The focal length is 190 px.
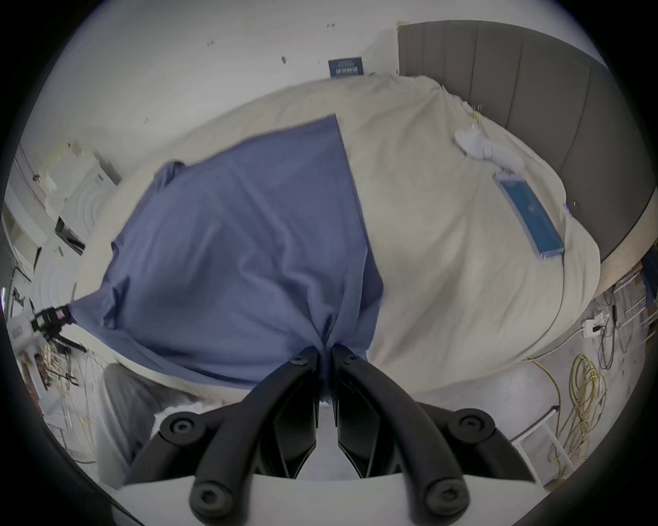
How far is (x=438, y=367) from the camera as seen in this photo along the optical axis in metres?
0.143

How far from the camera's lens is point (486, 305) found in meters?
0.148

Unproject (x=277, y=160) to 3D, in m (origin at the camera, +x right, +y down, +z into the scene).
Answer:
(-0.091, -0.181, 0.303)

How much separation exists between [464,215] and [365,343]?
186mm

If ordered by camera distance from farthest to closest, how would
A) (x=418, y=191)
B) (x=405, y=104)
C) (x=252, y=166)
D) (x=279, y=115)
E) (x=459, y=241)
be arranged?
(x=279, y=115) → (x=405, y=104) → (x=252, y=166) → (x=418, y=191) → (x=459, y=241)

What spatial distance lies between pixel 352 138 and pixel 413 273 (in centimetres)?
26.4

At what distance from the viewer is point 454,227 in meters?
0.189

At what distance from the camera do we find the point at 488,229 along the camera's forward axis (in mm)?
179

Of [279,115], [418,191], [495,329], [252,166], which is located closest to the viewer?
[495,329]

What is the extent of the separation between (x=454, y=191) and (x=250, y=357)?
309 millimetres

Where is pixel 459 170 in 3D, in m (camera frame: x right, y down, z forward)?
(0.192, -0.139, 0.226)

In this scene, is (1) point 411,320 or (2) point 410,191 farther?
(2) point 410,191

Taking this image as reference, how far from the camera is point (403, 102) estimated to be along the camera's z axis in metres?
0.353

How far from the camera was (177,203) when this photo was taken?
0.318 m

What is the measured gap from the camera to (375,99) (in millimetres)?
384

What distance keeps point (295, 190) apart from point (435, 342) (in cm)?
24.9

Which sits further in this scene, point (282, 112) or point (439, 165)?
point (282, 112)

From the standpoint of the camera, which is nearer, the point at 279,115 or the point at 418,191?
the point at 418,191

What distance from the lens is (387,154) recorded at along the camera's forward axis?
260mm

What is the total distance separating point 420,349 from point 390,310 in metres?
0.047

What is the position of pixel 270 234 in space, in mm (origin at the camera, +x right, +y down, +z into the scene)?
(-71, -35, 228)

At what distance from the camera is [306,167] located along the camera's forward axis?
280 mm

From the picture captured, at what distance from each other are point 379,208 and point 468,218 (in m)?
0.111
